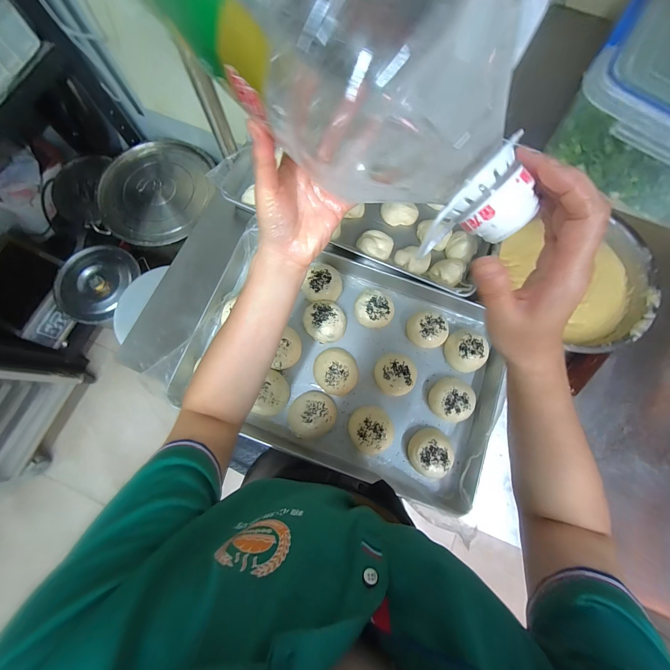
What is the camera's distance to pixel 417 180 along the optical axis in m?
0.18

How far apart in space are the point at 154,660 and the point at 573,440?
13.53 inches

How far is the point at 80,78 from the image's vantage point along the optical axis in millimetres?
962

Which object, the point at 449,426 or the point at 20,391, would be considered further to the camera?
the point at 20,391

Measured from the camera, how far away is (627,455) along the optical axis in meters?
0.59

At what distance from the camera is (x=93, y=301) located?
111.1cm

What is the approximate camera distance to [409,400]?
23.58 inches

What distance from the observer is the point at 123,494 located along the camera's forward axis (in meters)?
0.24

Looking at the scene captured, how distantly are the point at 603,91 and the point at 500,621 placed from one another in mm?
480

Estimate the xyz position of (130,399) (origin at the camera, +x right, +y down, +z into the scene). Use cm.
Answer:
(-102.7, 32.2, 146.0)

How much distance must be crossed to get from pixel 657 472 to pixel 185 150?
1739 mm

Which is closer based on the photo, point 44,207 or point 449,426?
point 449,426

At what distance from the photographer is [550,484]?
285 mm

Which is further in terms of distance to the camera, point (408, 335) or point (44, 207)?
point (44, 207)

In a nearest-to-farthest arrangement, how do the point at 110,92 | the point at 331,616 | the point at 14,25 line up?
the point at 331,616, the point at 14,25, the point at 110,92

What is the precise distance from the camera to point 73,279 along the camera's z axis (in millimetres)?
1101

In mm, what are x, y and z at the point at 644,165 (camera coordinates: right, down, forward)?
(349, -191, 332)

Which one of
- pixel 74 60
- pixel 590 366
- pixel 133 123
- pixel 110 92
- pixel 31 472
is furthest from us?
pixel 31 472

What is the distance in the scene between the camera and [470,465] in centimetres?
53.3

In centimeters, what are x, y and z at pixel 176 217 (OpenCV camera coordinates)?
(-65.0, -48.2, 119.0)

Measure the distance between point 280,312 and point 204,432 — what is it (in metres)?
0.16

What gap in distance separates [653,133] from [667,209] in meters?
0.12

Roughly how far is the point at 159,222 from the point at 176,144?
1.088ft
